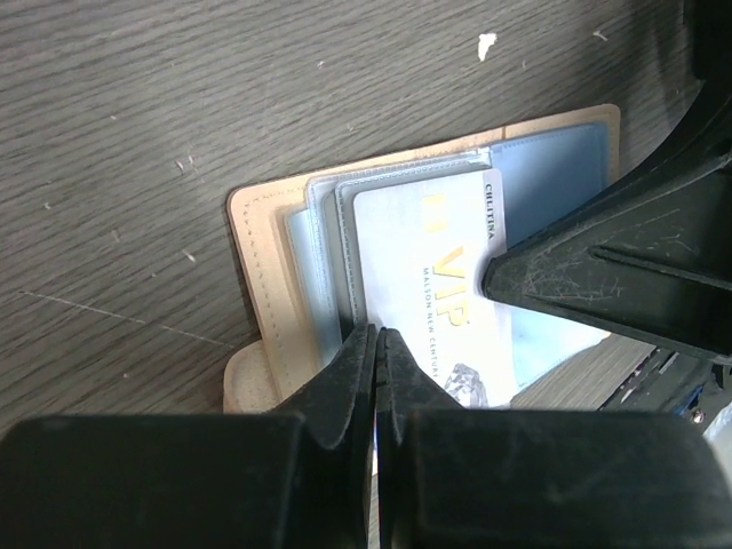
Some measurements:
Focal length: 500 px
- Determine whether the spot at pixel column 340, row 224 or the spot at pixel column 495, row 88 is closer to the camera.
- The spot at pixel column 340, row 224.
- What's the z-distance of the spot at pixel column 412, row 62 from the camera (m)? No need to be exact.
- About 0.15 m.
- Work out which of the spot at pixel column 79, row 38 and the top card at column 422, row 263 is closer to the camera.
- The spot at pixel column 79, row 38.
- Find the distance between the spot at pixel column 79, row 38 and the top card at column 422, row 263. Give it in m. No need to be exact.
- About 0.10 m.
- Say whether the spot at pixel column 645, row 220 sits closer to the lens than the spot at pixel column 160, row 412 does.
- No.
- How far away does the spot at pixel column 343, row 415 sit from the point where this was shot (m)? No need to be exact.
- About 0.08 m.
